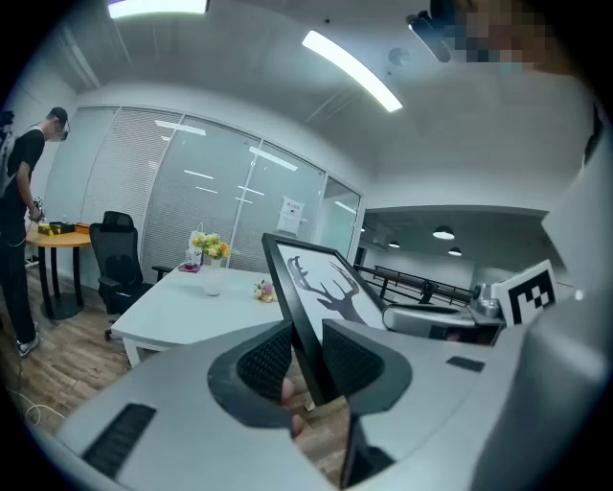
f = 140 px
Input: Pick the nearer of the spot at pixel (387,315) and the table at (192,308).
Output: The spot at pixel (387,315)
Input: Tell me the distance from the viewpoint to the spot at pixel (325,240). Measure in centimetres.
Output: 253.5 centimetres
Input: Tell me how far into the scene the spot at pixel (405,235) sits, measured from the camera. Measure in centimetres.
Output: 545.2 centimetres
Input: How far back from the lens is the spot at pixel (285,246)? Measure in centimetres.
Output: 17.8 centimetres
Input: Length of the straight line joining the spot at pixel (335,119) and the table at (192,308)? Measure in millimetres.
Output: 3352 millimetres
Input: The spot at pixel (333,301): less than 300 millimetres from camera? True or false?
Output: True
